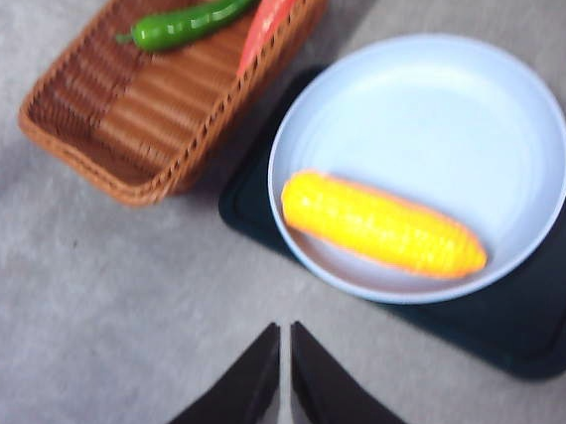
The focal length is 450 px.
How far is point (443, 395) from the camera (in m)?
0.273
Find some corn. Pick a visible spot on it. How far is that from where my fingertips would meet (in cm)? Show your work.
Where the fingertips would meet: pixel (286, 335), depth ≈ 12.3 cm
Corn: pixel (399, 233), depth ≈ 27.4 cm
Forward = object depth - fingertip depth = 27.4 - 12.3 = 15.1 cm
Right of the fingertips ≈ 7.1 cm
Down from the fingertips ≈ -2.6 cm
Distance = sqrt(forward^2 + right^2 + down^2) = sqrt(15.1^2 + 7.1^2 + (-2.6)^2) = 16.9 cm
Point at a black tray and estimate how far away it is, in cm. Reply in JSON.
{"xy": [525, 324], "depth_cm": 27.2}
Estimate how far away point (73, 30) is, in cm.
52.2
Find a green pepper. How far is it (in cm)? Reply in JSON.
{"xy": [177, 28], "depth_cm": 40.8}
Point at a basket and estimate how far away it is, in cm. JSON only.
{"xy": [137, 119], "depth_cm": 42.2}
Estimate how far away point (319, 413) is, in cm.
7.6
